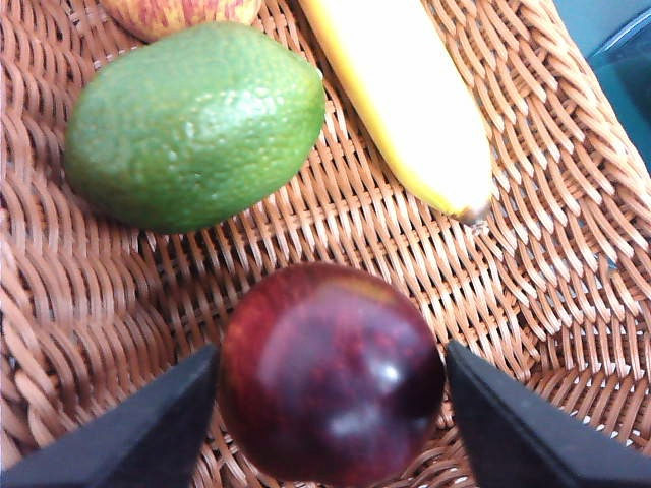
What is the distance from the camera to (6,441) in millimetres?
98

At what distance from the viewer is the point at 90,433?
0.080 meters

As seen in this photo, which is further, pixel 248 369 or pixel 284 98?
pixel 284 98

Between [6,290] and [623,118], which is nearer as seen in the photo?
[6,290]

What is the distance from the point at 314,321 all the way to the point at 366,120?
9.2 cm

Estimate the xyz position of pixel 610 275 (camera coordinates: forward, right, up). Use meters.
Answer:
(0.160, 0.096, -0.011)

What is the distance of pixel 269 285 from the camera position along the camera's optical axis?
124 mm

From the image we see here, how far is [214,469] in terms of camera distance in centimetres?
15.6

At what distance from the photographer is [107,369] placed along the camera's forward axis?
0.417 feet

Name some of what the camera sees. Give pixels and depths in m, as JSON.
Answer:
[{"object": "plum", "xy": [331, 371], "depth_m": 0.108}]

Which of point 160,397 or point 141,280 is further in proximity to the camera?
point 141,280

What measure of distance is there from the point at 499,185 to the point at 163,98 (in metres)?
0.127

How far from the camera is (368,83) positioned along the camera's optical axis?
167 millimetres

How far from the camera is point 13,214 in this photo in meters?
0.117

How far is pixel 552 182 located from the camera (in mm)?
170

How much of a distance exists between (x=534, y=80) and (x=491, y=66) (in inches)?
0.72

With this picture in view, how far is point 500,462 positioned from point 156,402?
69 mm

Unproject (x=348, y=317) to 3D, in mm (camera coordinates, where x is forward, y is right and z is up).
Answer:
(115, 4, -18)
